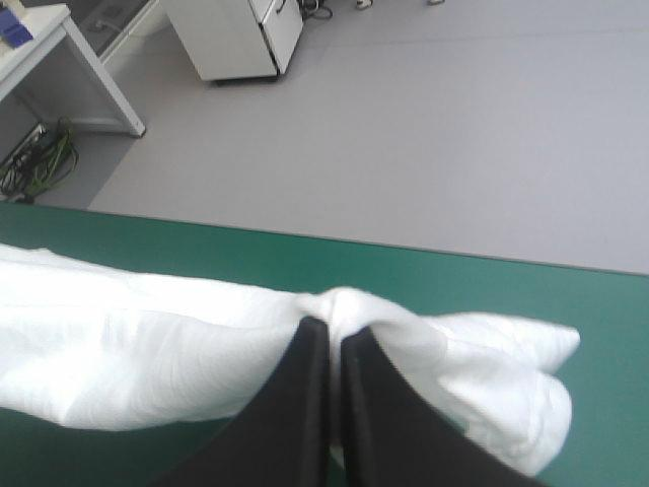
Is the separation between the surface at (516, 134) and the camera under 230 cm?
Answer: Yes
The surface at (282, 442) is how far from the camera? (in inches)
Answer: 2.7 in
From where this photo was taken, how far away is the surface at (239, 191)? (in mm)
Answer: 1395 mm
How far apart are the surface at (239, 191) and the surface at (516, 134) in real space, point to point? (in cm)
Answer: 73.3 cm
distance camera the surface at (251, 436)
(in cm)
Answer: 7.1 cm
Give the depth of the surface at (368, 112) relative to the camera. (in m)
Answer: 1.444 m
